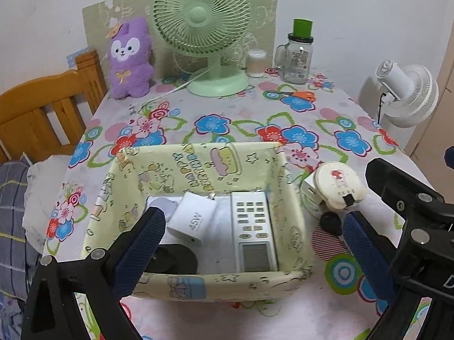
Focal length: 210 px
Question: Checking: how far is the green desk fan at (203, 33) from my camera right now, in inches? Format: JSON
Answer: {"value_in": 14.7}

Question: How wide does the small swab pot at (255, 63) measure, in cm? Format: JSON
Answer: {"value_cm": 6.5}

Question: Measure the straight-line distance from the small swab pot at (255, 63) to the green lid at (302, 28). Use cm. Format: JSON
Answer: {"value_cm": 17.1}

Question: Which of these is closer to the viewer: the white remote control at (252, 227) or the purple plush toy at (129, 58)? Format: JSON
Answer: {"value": "white remote control"}

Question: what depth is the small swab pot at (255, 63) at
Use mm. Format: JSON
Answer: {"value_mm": 587}

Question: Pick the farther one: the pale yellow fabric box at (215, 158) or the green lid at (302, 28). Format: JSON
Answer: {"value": "green lid"}

